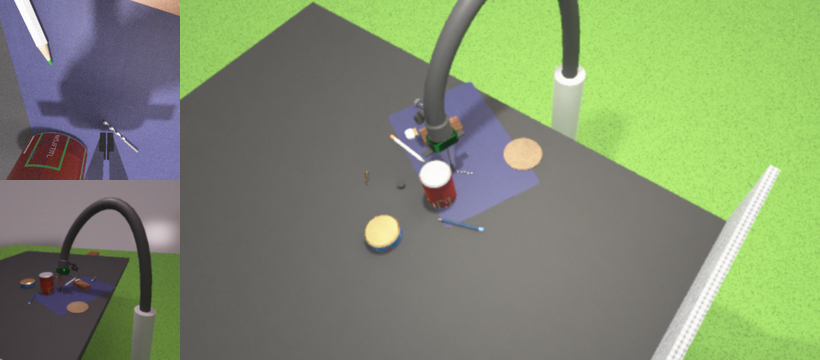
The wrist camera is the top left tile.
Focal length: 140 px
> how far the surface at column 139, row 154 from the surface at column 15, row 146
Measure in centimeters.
16.0
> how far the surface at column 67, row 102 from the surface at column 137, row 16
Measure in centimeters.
8.5
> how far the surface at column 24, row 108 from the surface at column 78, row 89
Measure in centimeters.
6.3
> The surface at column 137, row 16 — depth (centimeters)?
8.6
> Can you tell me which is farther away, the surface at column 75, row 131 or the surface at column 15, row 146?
surface at column 15, row 146
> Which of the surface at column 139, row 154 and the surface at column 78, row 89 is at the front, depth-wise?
surface at column 78, row 89
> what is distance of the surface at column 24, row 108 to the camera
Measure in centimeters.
14.1
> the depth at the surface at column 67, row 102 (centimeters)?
12.8
